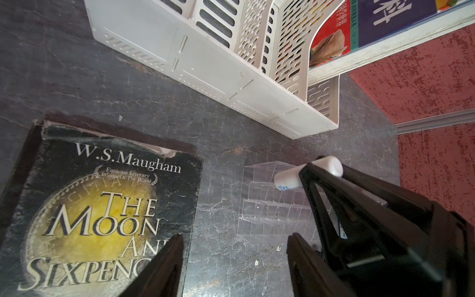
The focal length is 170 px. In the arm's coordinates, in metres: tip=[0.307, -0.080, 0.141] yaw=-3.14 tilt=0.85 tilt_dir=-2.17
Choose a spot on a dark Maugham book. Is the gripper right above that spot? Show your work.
Dark Maugham book: at (99, 196)
Going straight down, the gripper lands at: (183, 213)
Offset right in the image ≈ -0.075 m
Offset up in the image ≈ 0.020 m
Image right, in the arm's axes = (cos(yaw), sin(yaw)) = (cos(-3.14), sin(-3.14)) = (-1.000, -0.002)
Image up, in the arm's axes = (-sin(yaw), cos(yaw)) = (0.002, -1.000)
Move = offset right × image right + offset up × image up = -0.075 × (-1.000, -0.002) + 0.020 × (0.002, -1.000) = (0.075, -0.020) m
Target = tip + move = (0.307, -0.080) + (0.075, -0.020) = (0.382, -0.100) m
Length of the move = √(0.075² + (-0.020)²) = 0.078 m
Lined up (within 0.02 m)? 0.078 ≥ 0.02, so no
